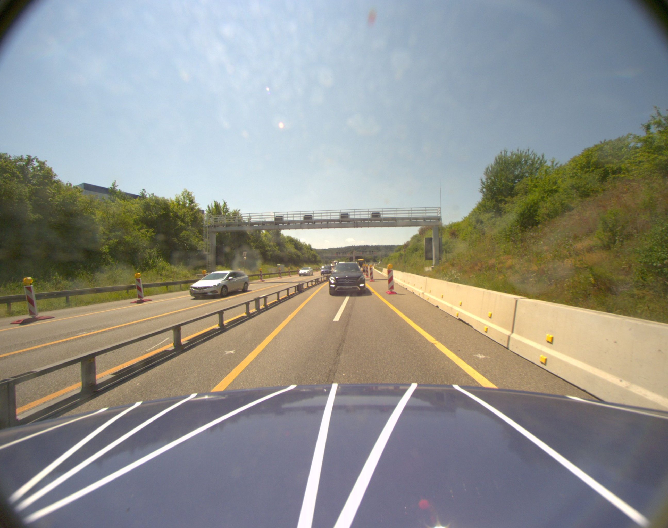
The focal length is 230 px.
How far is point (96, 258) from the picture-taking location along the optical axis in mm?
18409

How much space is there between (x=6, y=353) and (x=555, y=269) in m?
16.1

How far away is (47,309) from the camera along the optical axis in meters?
11.1

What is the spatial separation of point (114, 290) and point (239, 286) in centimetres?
704

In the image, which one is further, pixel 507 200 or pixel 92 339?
pixel 507 200

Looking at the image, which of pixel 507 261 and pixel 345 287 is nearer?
pixel 345 287

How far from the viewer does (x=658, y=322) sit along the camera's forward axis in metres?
4.17

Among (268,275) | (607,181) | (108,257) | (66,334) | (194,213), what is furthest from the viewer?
(268,275)

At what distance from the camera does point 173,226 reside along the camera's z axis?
1109 inches

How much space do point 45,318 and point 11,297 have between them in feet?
17.5

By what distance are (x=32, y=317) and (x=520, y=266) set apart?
2155 centimetres

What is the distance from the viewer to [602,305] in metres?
6.19

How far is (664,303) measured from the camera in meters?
5.63

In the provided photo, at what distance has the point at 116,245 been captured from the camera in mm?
20388

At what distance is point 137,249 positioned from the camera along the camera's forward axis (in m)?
21.6

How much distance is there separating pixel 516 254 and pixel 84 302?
2363cm

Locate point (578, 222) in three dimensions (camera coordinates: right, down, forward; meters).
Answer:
(12.99, -2.35, 12.51)

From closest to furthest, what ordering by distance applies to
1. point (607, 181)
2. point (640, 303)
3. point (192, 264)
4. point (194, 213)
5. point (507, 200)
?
point (640, 303) < point (607, 181) < point (507, 200) < point (192, 264) < point (194, 213)

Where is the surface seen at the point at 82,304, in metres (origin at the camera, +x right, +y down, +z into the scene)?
(-13.55, 2.03, 12.55)

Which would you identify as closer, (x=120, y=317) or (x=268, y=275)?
(x=120, y=317)

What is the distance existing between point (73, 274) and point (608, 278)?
27385mm

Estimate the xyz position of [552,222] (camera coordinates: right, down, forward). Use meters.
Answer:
(12.97, -2.60, 14.02)

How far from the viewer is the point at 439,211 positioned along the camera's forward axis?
24432 millimetres
